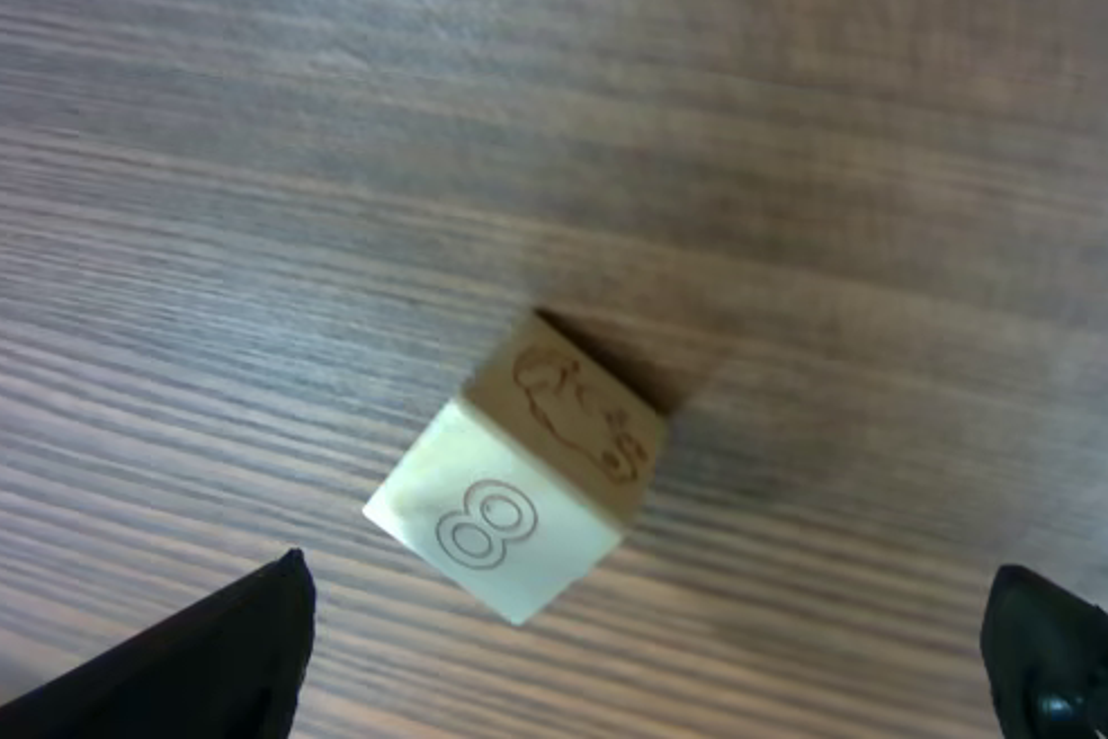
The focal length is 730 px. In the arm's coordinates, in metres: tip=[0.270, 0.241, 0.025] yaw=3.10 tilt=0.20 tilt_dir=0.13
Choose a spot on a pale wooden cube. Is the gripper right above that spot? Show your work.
Pale wooden cube: at (507, 499)
Where the gripper would land: (691, 440)
Gap right in the picture ≈ -0.021 m
Gap up in the picture ≈ 0.006 m, after correcting for the viewing angle (in raw pixels, the point is below the landing spot)
Picture right, in the arm's axes = (cos(yaw), sin(yaw)) = (cos(3.10), sin(3.10)) = (-0.999, 0.042)
Picture up, in the arm's axes = (-sin(yaw), cos(yaw)) = (-0.042, -0.999)
Move = gap right * picture right + gap up * picture up = -0.021 * (-0.999, 0.042) + 0.006 * (-0.042, -0.999) = (0.021, -0.007) m
Goal = tip + move = (0.270, 0.241) + (0.021, -0.007) = (0.291, 0.234) m
Length of the move = sqrt(0.021^2 + (-0.007)^2) = 0.022 m
Lined up (within 0.02 m)? 0.022 >= 0.02, so no
